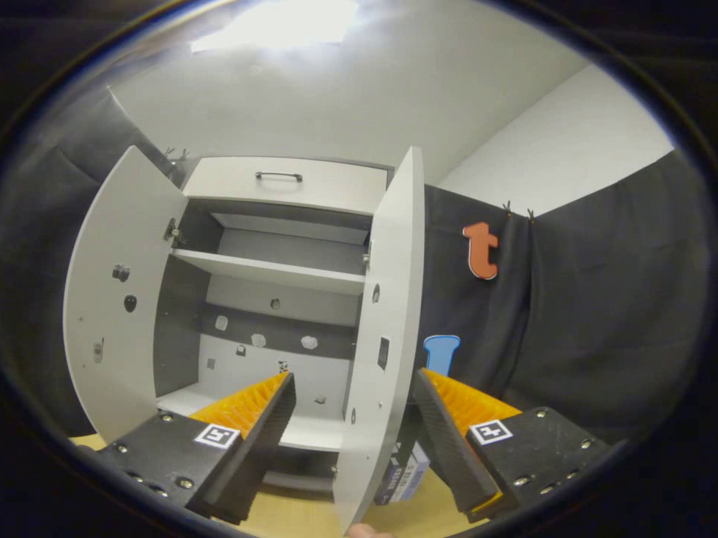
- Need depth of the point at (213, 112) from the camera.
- Roughly 52.8 inches
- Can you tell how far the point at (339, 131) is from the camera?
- Roughly 68.7 inches
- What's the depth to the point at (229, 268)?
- Roughly 21.7 inches
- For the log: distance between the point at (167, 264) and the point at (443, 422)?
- Roughly 24.0 inches
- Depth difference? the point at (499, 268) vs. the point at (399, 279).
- Roughly 25.6 inches
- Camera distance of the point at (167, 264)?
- Roughly 17.2 inches
